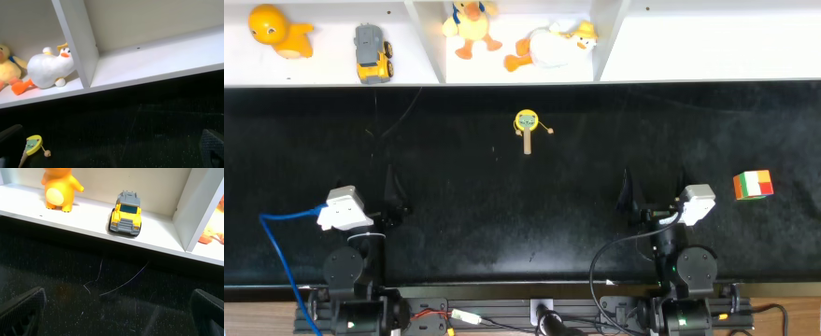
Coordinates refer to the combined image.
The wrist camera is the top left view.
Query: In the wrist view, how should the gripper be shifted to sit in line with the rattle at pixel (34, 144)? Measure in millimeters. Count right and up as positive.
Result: -146, -204
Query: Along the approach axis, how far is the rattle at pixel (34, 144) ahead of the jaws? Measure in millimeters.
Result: 158
